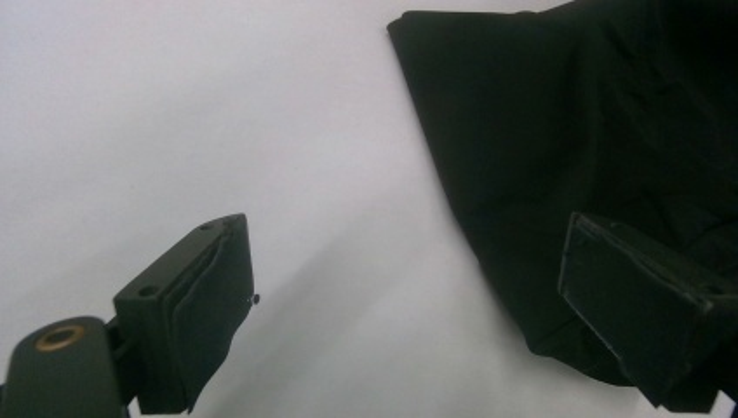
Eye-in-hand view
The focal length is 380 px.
Query: I'm trying to tell which is farther from the camera, the spot at pixel (418, 110) or the spot at pixel (575, 363).
Result: The spot at pixel (418, 110).
Query: Need to know the nearer one: the spot at pixel (441, 94) or the spot at pixel (228, 202).
Result: The spot at pixel (228, 202).
Query: The spot at pixel (418, 110) to the spot at pixel (737, 218), how far? In centimeters, please.
Result: 18.3 cm.
Query: From where the camera is, is the spot at pixel (737, 218) the more distant one compared to the spot at pixel (155, 385)? True or false?
Result: True.
Query: Estimate depth: the spot at pixel (639, 164). In centimeters, please.
Result: 21.1 cm.
